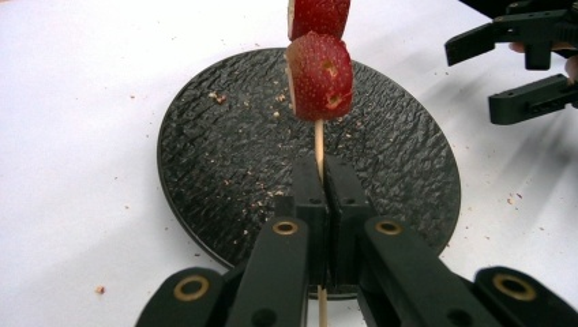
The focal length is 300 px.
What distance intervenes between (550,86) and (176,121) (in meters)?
0.258

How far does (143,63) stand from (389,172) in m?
0.223

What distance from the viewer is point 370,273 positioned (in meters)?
0.071

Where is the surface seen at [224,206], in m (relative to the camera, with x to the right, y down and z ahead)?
(-0.038, 0.025, 0.174)

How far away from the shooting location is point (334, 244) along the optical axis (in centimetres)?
8.0

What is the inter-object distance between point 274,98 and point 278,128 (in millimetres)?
31

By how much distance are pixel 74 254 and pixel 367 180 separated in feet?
0.604

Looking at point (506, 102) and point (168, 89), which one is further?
point (168, 89)

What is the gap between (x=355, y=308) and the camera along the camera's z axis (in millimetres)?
168

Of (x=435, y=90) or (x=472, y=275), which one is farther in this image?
(x=435, y=90)

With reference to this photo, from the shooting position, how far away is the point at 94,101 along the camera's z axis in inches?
8.78

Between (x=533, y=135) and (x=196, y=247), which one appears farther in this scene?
(x=533, y=135)

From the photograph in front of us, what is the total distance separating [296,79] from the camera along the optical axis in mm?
94

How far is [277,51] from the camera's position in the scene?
26.0cm

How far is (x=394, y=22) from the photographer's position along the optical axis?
1.221 ft

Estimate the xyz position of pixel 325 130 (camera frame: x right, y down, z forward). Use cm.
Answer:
(2.8, -2.7, 23.4)

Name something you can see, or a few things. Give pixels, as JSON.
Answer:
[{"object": "skewer", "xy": [318, 146]}]

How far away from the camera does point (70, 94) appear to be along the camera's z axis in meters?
0.223
